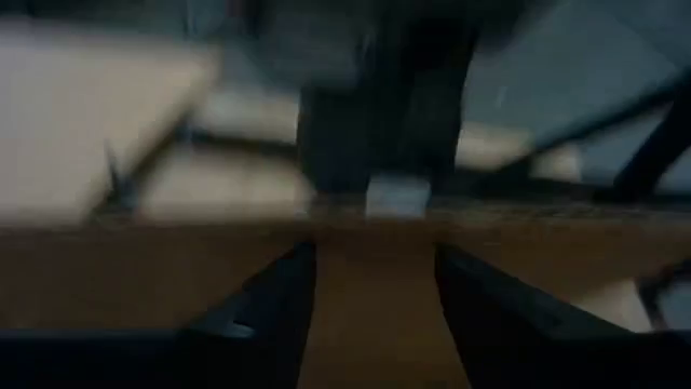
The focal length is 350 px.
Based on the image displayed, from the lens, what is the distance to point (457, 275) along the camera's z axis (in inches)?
3.62

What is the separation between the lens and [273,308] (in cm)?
6.6

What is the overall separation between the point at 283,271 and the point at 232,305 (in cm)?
1.7

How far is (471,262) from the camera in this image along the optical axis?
0.296 ft

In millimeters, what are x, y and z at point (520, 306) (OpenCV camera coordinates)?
(33, 21, 67)

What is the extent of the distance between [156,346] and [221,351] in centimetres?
1.0

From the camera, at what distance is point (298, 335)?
8.1 cm

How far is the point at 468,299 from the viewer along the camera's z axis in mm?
87

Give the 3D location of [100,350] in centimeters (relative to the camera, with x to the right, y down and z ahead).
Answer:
(-2.5, 1.6, 3.5)

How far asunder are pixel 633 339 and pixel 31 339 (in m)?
0.068

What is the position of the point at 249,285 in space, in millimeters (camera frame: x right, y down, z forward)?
(-21, 19, 75)

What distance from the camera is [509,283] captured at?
7.7 centimetres

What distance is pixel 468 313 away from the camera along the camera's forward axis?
8.7 cm

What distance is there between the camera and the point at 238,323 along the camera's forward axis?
0.060 metres

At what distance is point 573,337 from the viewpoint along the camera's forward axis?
5.5 cm
